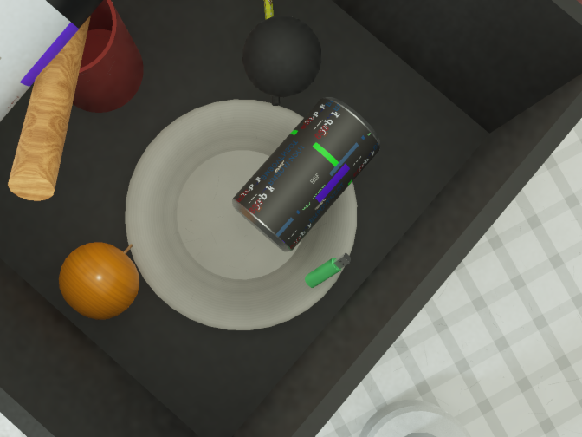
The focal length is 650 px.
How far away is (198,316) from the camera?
0.57 metres

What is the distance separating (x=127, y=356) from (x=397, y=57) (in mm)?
369

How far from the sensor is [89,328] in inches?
22.69

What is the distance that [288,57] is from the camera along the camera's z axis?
1.695 feet

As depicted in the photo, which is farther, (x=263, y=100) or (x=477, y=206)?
(x=263, y=100)

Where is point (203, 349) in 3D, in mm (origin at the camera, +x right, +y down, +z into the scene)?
(-78, 117, 578)

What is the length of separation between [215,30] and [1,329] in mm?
328

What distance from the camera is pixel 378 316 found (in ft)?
1.33

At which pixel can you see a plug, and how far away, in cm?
(326,270), 55.2 cm

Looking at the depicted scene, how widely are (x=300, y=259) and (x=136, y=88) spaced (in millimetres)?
216

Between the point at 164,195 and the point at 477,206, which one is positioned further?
the point at 164,195

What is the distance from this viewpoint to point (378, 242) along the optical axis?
59.4 centimetres

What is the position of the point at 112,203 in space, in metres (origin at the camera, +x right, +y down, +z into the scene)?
(-0.162, -0.014, 0.587)

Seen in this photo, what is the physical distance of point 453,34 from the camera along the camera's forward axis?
50.6 cm

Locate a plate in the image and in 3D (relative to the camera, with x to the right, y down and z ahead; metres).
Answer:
[210, 235], at (-0.072, 0.015, 0.584)

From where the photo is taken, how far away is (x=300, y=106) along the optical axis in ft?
1.98

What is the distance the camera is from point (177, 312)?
58.1 centimetres

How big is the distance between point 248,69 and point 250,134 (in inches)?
2.78

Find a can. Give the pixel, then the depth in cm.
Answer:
(307,172), 51.5 cm
